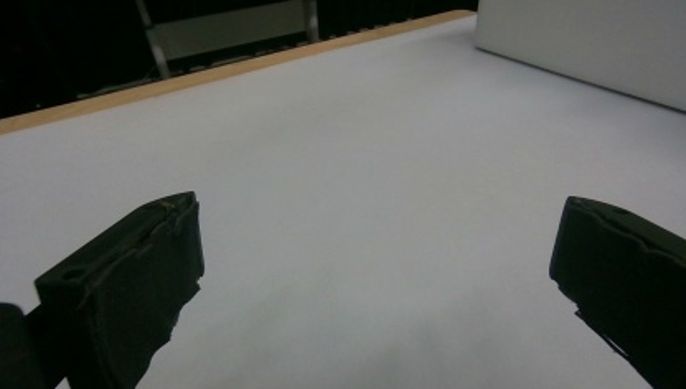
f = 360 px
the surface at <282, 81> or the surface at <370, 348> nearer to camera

the surface at <370, 348>

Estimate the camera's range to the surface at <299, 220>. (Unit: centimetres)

23.2cm

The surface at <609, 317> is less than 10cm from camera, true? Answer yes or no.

yes

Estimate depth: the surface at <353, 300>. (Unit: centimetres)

18.5cm

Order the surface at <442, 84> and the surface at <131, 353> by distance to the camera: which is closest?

the surface at <131, 353>

